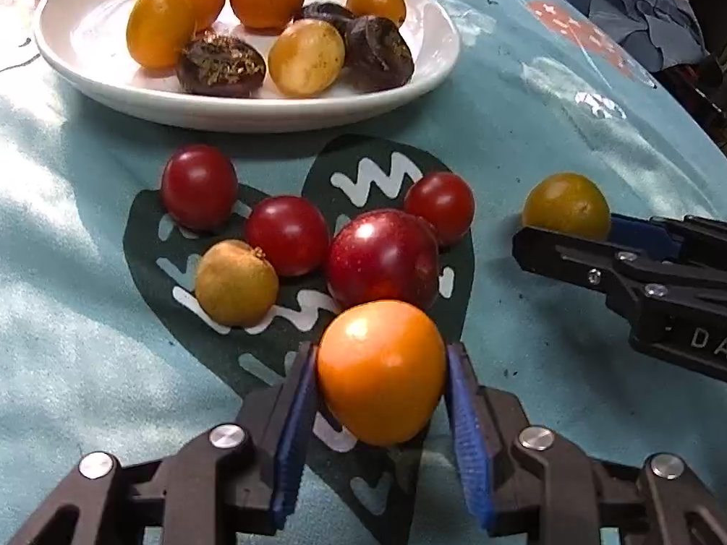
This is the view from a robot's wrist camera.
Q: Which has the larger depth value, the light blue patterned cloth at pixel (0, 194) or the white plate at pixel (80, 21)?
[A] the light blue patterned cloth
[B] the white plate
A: B
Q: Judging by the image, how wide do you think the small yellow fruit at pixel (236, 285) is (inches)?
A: 1 inch
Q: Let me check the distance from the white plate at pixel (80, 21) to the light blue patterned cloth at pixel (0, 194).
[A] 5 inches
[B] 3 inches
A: A
